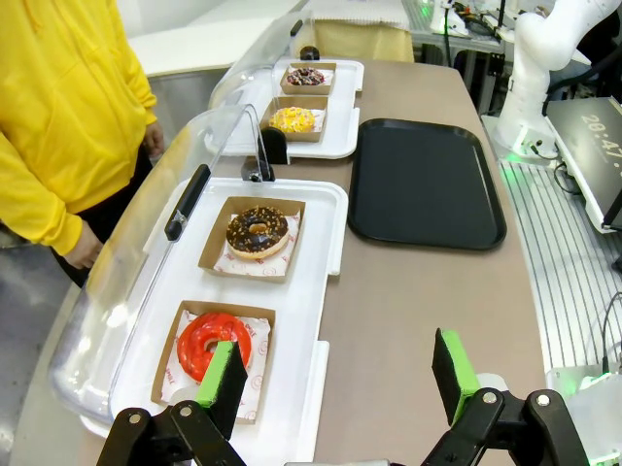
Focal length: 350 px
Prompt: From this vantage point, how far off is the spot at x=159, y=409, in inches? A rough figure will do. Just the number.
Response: 14

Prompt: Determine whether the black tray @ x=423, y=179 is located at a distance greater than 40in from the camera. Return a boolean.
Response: False

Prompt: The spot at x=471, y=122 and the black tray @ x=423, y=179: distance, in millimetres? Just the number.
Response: 267

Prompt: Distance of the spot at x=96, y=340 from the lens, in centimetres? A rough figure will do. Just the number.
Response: 25

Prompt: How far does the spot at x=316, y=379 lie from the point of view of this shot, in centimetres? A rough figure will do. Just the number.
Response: 38

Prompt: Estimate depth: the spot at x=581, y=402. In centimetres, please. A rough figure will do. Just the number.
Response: 42

